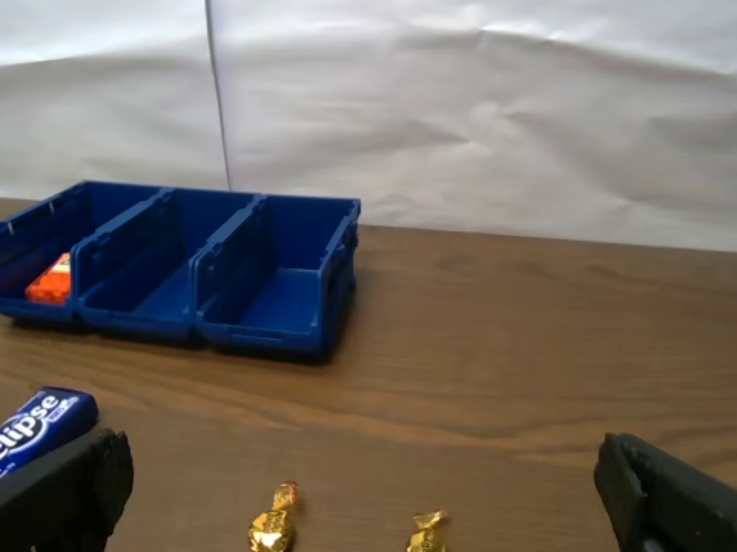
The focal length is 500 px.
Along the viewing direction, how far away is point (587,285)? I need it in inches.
Roughly 19.6 inches from the viewpoint.
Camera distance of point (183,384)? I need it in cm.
37.0 centimeters, roughly.
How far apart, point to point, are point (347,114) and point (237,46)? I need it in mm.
That's roughly 133 millimeters.
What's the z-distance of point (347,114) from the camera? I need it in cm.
Roughly 53.7 centimeters from the viewpoint.
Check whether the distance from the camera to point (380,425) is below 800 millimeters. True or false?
true
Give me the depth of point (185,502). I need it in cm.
28.4 centimeters.
